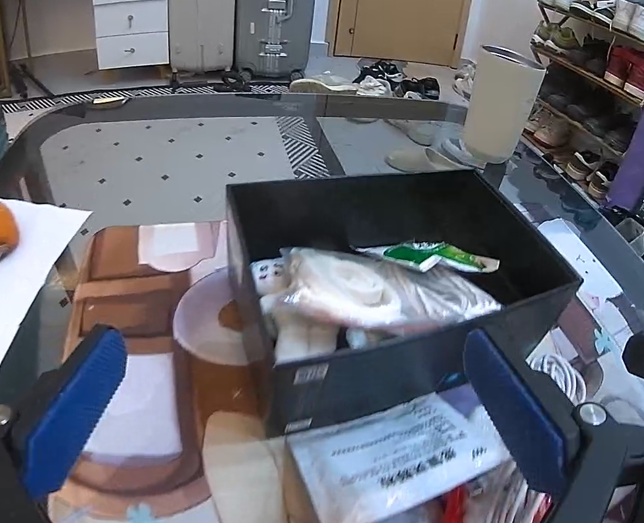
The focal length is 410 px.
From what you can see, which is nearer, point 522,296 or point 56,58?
point 522,296

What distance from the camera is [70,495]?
5.66 inches

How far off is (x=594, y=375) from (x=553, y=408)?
223mm

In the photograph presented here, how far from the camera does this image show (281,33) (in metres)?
1.57

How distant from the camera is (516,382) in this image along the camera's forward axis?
0.09m

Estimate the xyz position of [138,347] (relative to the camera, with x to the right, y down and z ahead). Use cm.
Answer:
(-10.5, 5.3, 21.6)

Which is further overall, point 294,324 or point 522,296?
point 522,296

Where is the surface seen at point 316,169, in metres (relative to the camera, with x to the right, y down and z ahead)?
(-0.005, -0.091, 0.393)

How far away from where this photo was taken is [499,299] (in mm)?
247

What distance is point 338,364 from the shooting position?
0.15 meters

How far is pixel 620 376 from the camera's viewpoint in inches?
9.24

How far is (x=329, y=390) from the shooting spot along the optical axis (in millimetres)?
167

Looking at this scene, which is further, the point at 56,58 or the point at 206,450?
the point at 56,58

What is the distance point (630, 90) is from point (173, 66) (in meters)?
1.92

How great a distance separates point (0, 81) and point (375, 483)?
238.0cm

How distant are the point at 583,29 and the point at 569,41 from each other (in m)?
0.13

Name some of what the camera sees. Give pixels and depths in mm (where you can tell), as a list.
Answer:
- shoe rack (608, 63): 1117 mm
- printed label (398, 464): 160 mm
- bagged white rope coil (365, 293)
- black box (421, 359): 175 mm
- green-and-white packet (437, 257): 236 mm

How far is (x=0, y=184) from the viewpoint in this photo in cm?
30.7
